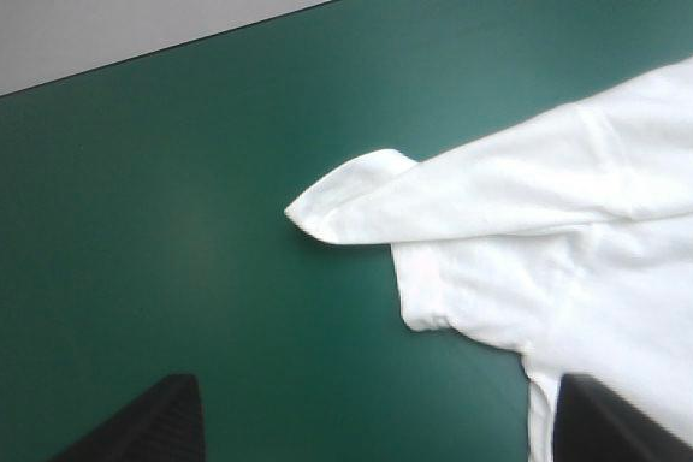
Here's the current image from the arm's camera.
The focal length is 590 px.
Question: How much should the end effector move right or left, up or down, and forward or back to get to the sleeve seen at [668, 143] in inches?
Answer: 6.3 inches right / 0.6 inches up / 9.0 inches forward.

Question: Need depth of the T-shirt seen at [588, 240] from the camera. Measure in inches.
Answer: Around 12.6 inches.

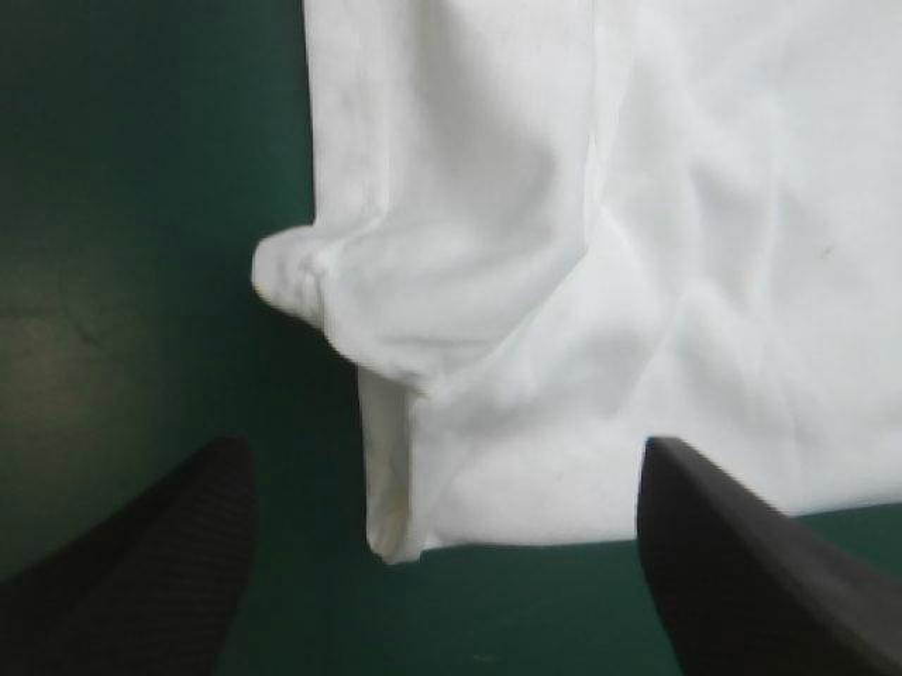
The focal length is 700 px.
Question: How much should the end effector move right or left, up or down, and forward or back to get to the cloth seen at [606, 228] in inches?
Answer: 1.8 inches right / 0.9 inches up / 3.5 inches forward.

